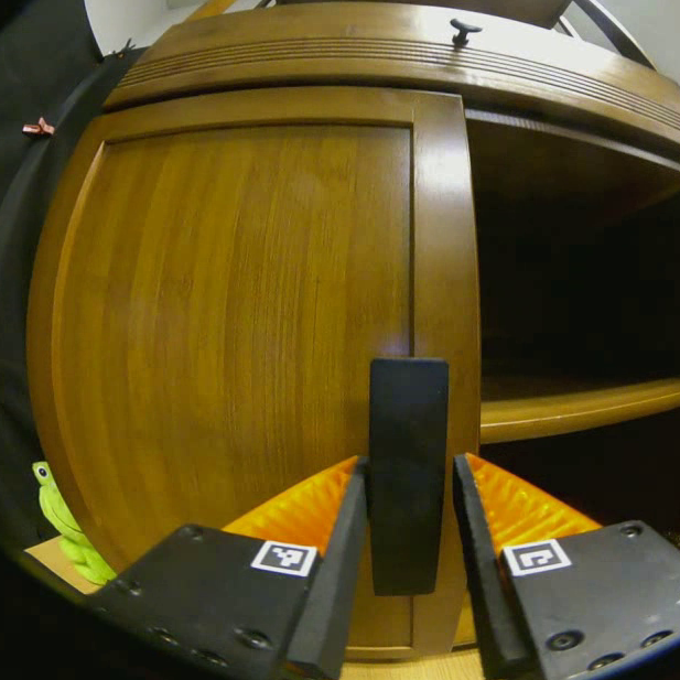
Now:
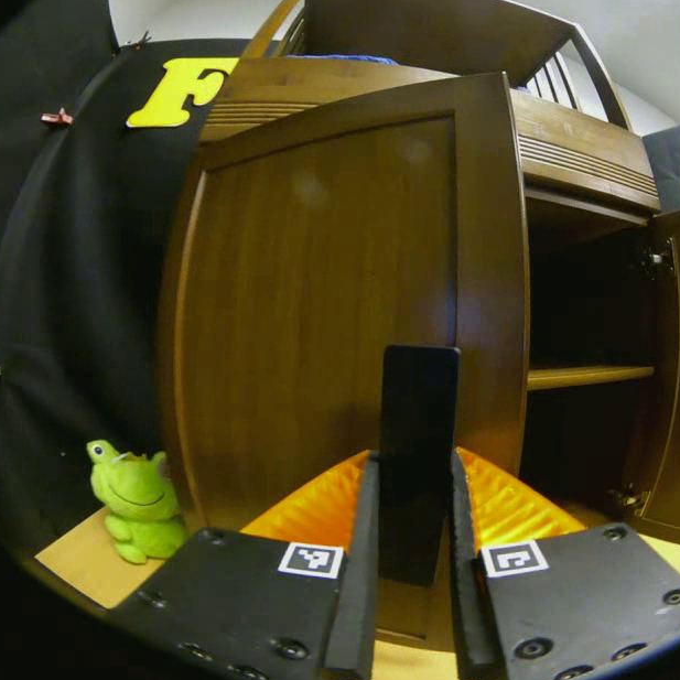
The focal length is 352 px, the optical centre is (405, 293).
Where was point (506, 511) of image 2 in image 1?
on the gripper
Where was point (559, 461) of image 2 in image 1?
[609, 499]
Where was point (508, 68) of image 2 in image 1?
hidden
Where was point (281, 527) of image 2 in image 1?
on the gripper
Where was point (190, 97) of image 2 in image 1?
hidden
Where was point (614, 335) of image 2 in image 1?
out of view
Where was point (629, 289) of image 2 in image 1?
out of view
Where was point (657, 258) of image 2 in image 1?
out of view
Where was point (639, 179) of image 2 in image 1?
out of view
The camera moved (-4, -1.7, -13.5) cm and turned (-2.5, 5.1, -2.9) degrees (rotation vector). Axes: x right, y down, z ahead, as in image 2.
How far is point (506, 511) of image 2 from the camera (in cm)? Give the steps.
In image 1: it moves with the camera, so can't triangulate
Depth by eye ~ 8.1 cm
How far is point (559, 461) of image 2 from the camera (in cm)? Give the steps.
In image 1: (609, 499)
Lens distortion: too large to triangulate
Depth by eye ~ 53.0 cm
